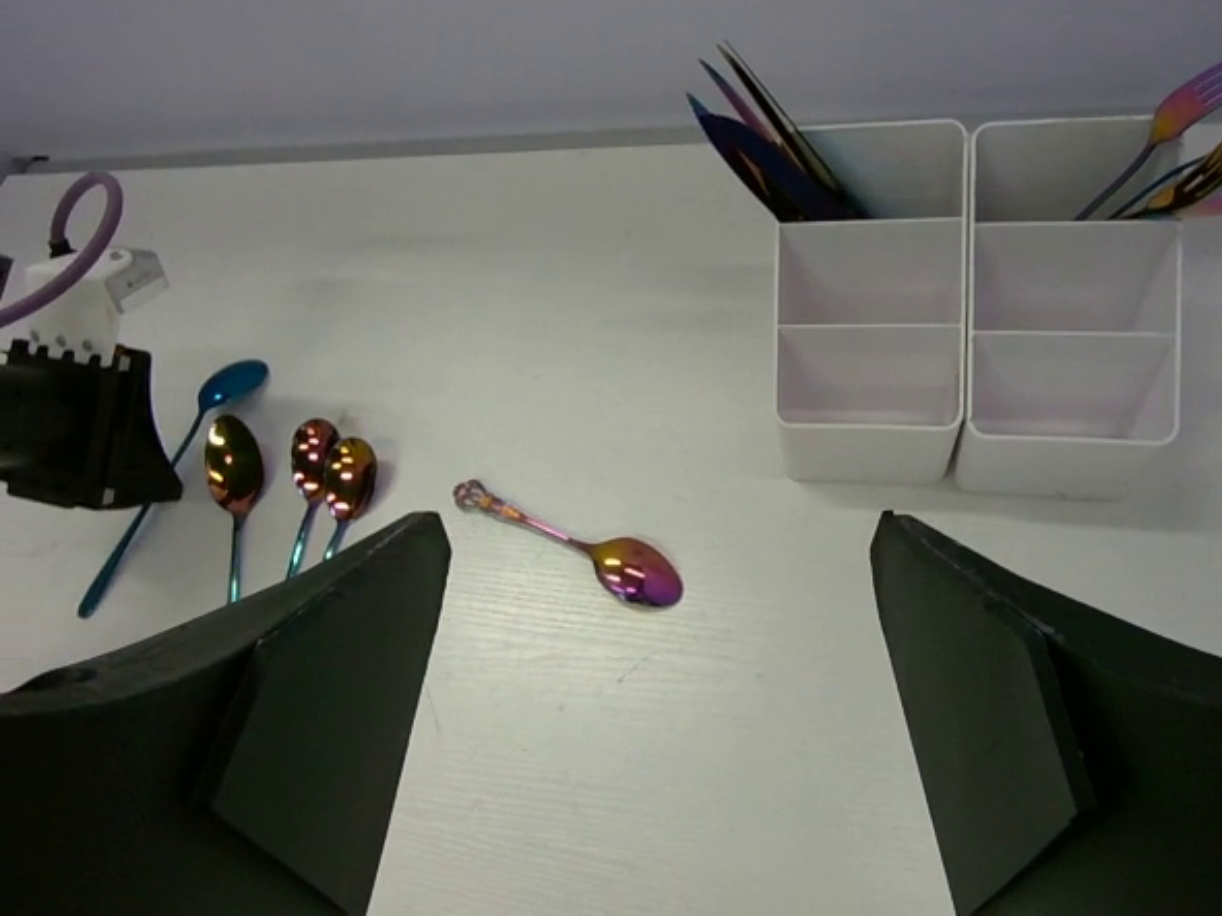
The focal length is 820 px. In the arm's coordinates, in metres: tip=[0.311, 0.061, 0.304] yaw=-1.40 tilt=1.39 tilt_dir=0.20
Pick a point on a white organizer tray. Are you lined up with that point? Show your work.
White organizer tray: pixel (871, 290)
Going straight down, the gripper lands at: (775, 762)
Offset right in the picture ≈ 0.077 m
Offset up in the picture ≈ 0.238 m
Picture right, in the arm's axes = (cos(yaw), sin(yaw)) = (cos(-1.40), sin(-1.40)) = (0.170, -0.985)
Picture up, in the arm's axes = (-sin(yaw), cos(yaw)) = (0.985, 0.170)
Move = offset right × picture right + offset up × picture up = 0.077 × (0.170, -0.985) + 0.238 × (0.985, 0.170) = (0.248, -0.035) m
Goal = tip + move = (0.311, 0.061) + (0.248, -0.035) = (0.559, 0.026) m
Distance to move = √(0.248² + (-0.035)²) = 0.250 m
Lined up (within 0.02 m)? 0.250 ≥ 0.02, so no
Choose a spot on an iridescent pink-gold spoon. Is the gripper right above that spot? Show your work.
Iridescent pink-gold spoon: pixel (631, 569)
Going straight down, the gripper lands at: (775, 762)
Offset right in the picture ≈ -0.073 m
Offset up in the picture ≈ 0.101 m
Picture right, in the arm's axes = (cos(yaw), sin(yaw)) = (cos(-1.40), sin(-1.40)) = (0.170, -0.985)
Picture up, in the arm's axes = (-sin(yaw), cos(yaw)) = (0.985, 0.170)
Move = offset right × picture right + offset up × picture up = -0.073 × (0.170, -0.985) + 0.101 × (0.985, 0.170) = (0.087, 0.089) m
Goal = tip + move = (0.311, 0.061) + (0.087, 0.089) = (0.398, 0.150) m
Distance to move = √(0.087² + 0.089²) = 0.124 m
Lined up (within 0.02 m)? 0.124 ≥ 0.02, so no
